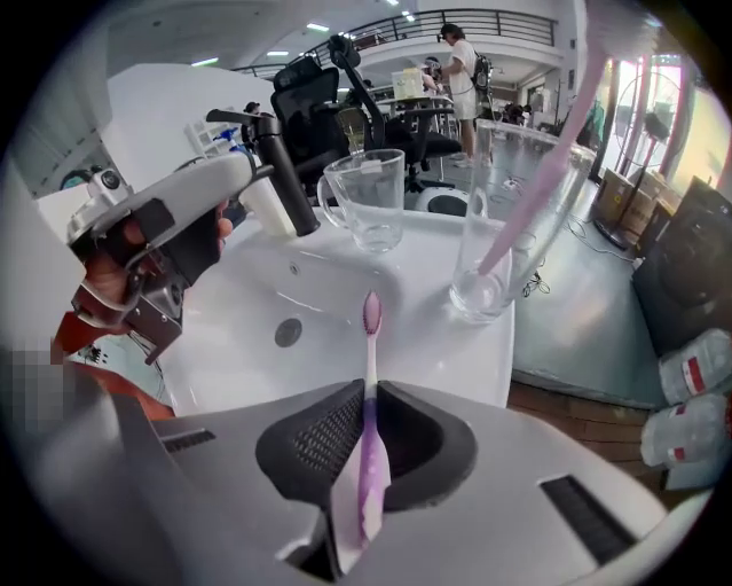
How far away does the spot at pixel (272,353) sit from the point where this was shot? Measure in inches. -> approximately 11.3in
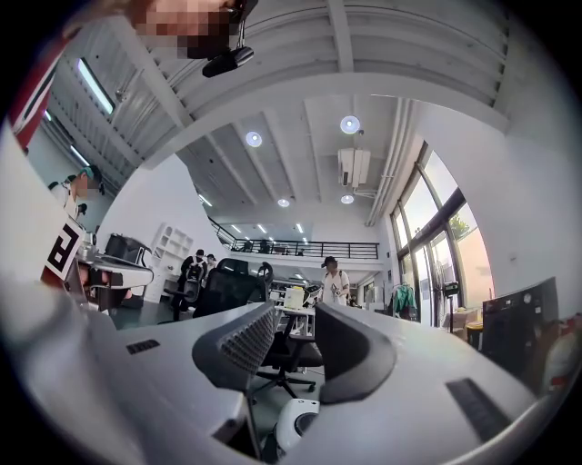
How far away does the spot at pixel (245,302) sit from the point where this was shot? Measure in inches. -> approximately 45.2in
